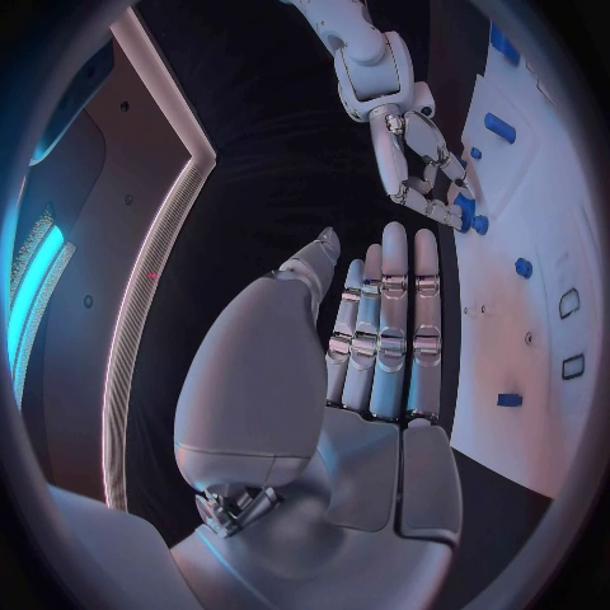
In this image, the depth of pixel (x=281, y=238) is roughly 87.0 cm.
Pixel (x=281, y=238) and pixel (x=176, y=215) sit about 95.5 cm from each other.
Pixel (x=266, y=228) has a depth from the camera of 91.2 cm.
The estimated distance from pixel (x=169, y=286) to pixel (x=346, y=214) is 123.5 cm.
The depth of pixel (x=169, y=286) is 101.9 cm.
